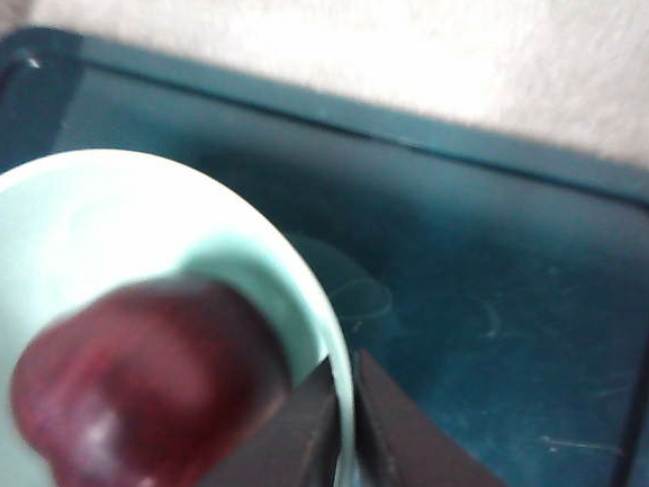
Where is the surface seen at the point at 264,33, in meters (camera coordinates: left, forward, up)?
(0.022, 0.189, 0.077)

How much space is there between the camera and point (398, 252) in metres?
0.163

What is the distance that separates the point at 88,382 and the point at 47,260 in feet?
0.145

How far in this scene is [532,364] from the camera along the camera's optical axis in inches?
5.88

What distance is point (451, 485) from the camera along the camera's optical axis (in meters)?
0.069

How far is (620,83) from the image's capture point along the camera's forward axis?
159 mm

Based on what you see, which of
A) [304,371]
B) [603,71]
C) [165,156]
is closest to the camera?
[304,371]

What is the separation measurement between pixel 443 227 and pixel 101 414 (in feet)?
0.355

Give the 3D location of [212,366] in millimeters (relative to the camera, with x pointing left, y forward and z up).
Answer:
(25, 115, -28)

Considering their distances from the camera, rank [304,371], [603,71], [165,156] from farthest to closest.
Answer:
[165,156]
[603,71]
[304,371]

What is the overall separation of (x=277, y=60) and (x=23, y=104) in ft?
0.333

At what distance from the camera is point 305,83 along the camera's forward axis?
18.2cm

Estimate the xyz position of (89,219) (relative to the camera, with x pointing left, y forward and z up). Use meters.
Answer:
(0.059, 0.131, 0.006)

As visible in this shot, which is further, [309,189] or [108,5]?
[108,5]

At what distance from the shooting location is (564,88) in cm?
16.3

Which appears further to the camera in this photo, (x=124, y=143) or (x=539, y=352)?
(x=124, y=143)

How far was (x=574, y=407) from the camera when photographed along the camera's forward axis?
145mm

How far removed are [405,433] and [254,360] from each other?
0.052m

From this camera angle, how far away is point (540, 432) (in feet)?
0.480

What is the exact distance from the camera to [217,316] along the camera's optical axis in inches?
4.87

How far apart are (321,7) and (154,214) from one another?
0.104 m

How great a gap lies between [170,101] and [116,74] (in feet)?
0.084

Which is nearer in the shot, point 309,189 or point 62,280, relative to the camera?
point 62,280
